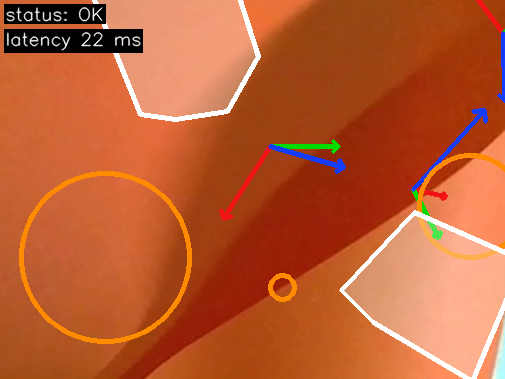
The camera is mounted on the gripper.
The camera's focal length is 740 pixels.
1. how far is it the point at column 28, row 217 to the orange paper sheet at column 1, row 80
0.6 in
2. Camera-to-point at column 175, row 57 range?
3.6 in
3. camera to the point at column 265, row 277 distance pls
3.8 in
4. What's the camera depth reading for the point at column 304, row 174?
3.9 in
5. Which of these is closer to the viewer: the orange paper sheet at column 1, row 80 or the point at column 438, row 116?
the orange paper sheet at column 1, row 80
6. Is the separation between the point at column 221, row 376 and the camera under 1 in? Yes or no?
no
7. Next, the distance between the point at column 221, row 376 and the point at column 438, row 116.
1.8 in
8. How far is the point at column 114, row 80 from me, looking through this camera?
3.4 in
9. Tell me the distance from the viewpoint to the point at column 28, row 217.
3.3 in
